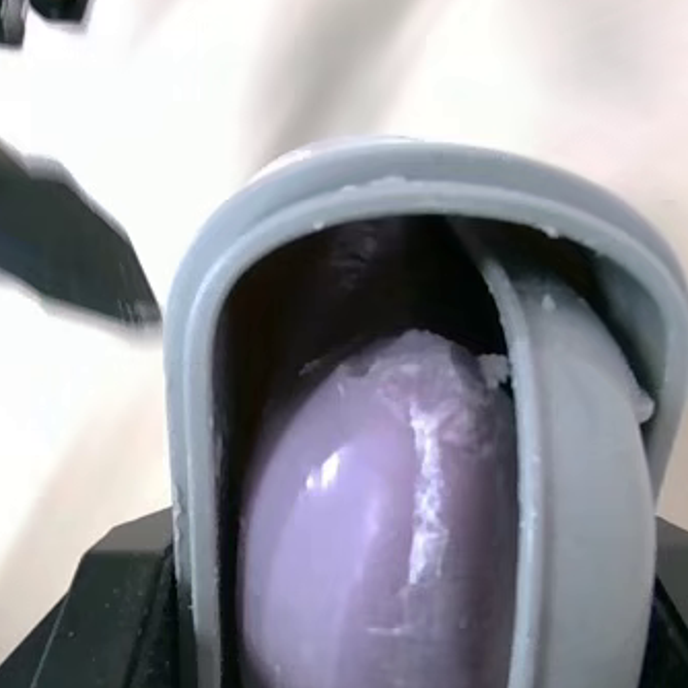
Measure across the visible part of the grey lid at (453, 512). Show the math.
Actual size ≈ 3.8 cm
Edges: (170, 464), (654, 547)
Size in the image = √((654 - 170)² + (547 - 464)²) = 491 px
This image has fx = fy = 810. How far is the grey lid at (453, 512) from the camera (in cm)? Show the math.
Depth = focal length · actual size / size in the image = 810 · 3.8 / 491 = 6.3 cm
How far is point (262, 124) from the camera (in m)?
0.237
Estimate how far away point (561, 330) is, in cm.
6.0
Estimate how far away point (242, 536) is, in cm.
6.8
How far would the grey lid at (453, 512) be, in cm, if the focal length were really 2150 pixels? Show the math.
Depth = focal length · actual size / size in the image = 2150 · 3.8 / 491 = 16.6 cm
